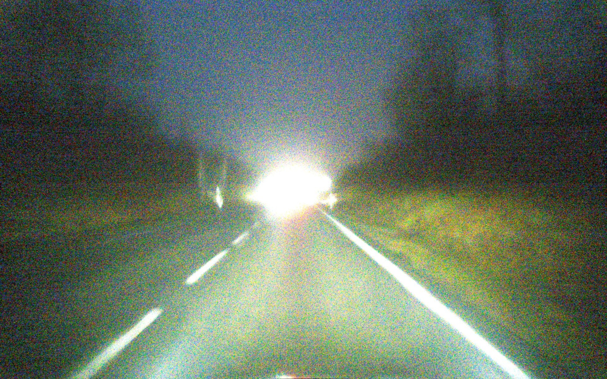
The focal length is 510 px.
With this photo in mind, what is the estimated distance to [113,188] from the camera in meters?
28.2

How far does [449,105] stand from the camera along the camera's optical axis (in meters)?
29.8

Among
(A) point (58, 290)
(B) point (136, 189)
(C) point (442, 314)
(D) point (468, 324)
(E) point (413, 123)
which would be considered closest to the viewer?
(D) point (468, 324)

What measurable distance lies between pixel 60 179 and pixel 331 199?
23.5m

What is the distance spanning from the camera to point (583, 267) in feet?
33.9

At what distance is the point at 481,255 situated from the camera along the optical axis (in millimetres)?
14122

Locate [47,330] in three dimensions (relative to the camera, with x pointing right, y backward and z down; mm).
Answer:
(-2864, -5596, 1506)

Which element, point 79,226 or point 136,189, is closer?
point 79,226

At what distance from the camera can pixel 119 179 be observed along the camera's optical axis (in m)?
29.4

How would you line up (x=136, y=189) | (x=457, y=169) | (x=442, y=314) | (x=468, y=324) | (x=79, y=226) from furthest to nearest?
(x=136, y=189)
(x=457, y=169)
(x=79, y=226)
(x=442, y=314)
(x=468, y=324)

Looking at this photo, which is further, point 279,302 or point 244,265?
point 244,265

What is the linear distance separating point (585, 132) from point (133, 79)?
32.7 metres

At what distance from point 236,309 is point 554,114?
42.7ft

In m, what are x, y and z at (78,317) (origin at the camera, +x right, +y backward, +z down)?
(-2.76, -6.15, 1.50)

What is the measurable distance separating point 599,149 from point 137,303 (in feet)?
40.6

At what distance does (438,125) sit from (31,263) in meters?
23.2

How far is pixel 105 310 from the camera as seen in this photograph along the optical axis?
6.54 metres

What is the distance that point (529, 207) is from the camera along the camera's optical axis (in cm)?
1600

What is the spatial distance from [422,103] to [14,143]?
21864mm

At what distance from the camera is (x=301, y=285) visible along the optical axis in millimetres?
8085

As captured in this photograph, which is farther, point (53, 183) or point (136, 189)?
point (136, 189)

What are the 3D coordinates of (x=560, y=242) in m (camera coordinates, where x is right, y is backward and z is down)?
(5.96, -12.08, 1.26)

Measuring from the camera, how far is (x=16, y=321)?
591 centimetres
